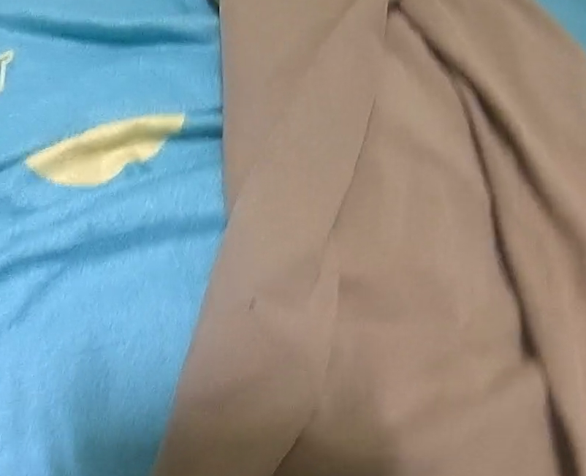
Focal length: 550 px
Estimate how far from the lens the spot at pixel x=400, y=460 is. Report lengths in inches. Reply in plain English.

Somewhere near 7.0 inches.

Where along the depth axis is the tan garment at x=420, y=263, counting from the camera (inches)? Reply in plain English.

8.3 inches or so.

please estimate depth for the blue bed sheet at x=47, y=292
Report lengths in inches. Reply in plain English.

Somewhere near 7.4 inches.

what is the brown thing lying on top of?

blue fabric with yellow shapes

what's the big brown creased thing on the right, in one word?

cloth

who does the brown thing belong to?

i can't tell who owns it from the photo.

